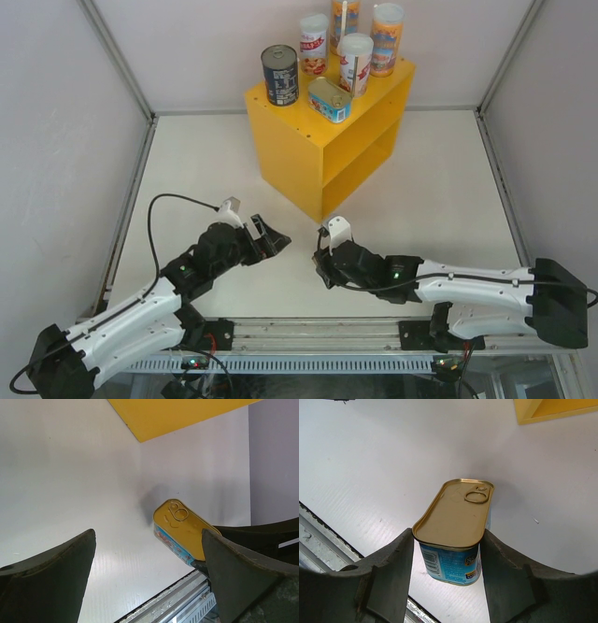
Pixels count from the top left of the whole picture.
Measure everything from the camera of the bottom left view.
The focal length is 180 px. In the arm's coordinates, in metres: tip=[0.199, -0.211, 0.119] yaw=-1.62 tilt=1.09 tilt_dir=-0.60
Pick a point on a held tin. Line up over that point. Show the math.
Held tin: pixel (183, 529)
Where the gripper would land: (85, 525)
Offset right in the picture ≈ 0.095 m
Offset up in the picture ≈ -0.007 m
Picture right, in the arm's axes = (cos(yaw), sin(yaw)) = (cos(-1.62), sin(-1.62)) = (-0.049, -0.999)
Picture up, in the arm's axes = (-sin(yaw), cos(yaw)) = (0.999, -0.049)
Move = offset right · picture right + offset up · picture up = 0.095 · (-0.049, -0.999) + (-0.007) · (0.999, -0.049) = (-0.012, -0.095) m
Target = tip + move = (0.199, -0.211) + (-0.012, -0.095) = (0.187, -0.306) m
Length of the move = √((-0.012)² + (-0.095)²) = 0.096 m
Lined up before the move (within 0.02 m)? 0.096 ≥ 0.02, so no
